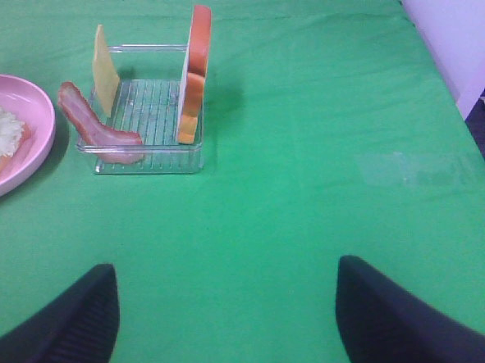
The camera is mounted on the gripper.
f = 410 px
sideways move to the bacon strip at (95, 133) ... Left by 5.1 inches
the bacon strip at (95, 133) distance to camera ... 17.6 inches
